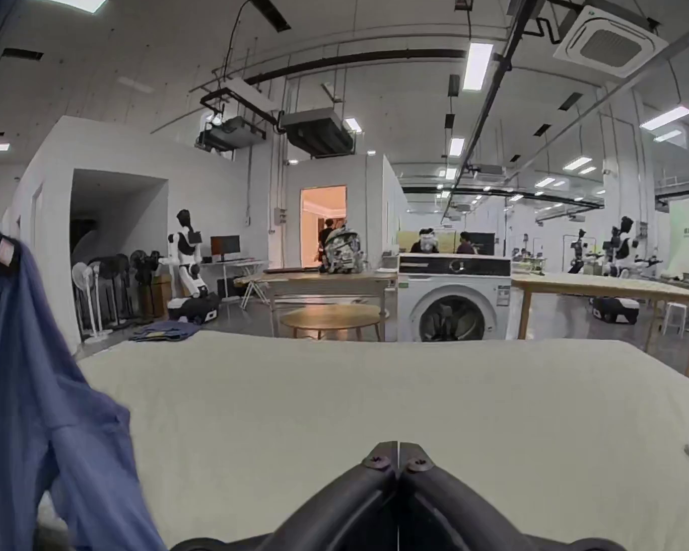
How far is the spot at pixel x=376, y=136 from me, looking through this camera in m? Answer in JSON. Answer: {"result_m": 7.70}
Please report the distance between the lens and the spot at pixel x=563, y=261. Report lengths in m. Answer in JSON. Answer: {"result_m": 5.68}
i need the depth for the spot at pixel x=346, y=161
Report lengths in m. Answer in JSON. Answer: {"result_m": 6.32}
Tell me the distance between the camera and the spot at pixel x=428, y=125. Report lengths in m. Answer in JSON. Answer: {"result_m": 7.12}
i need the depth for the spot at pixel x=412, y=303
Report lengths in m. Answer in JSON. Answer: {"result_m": 1.40}
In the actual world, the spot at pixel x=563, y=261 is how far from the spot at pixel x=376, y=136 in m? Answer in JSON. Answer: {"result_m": 6.09}
